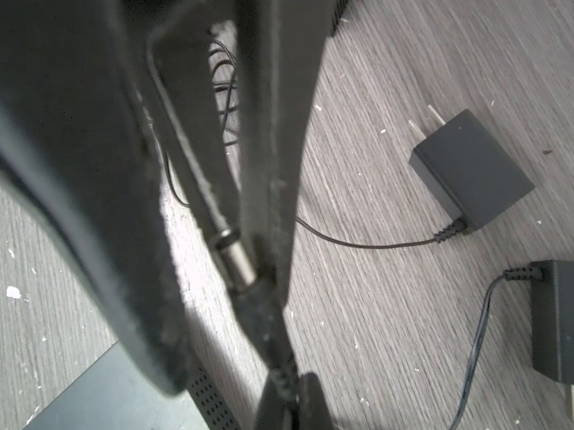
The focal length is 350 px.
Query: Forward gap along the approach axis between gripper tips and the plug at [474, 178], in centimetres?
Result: 9.4 centimetres
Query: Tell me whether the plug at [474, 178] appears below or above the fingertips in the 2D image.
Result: above
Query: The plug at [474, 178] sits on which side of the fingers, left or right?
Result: right
